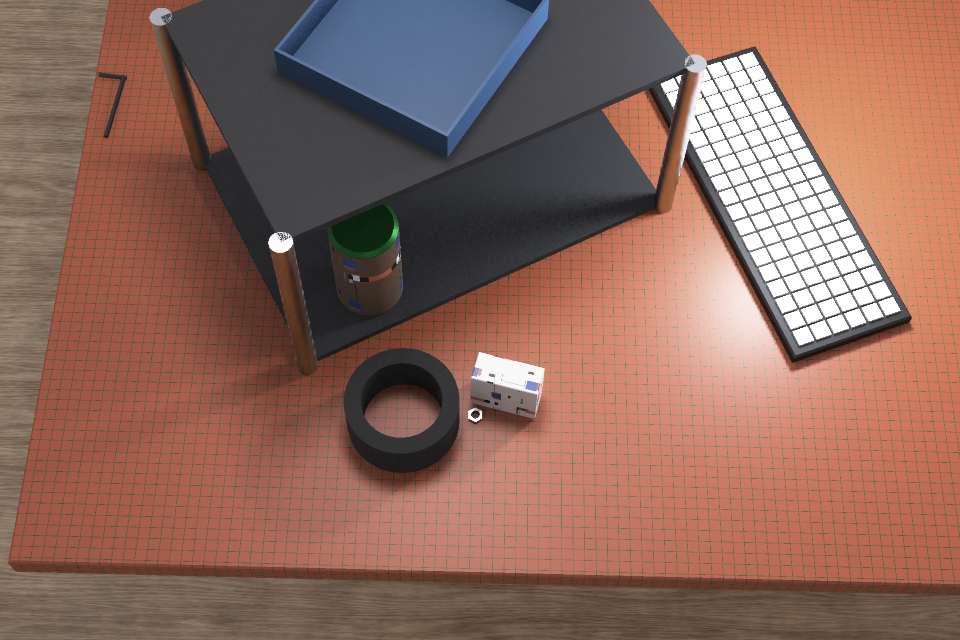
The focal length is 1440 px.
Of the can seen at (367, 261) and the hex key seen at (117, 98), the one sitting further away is the hex key.
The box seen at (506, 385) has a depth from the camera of 1.34 m.
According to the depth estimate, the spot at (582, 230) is 1.47 m from the camera.
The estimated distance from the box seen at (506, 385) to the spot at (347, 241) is 0.20 m.
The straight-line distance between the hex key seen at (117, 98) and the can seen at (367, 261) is 0.41 m.
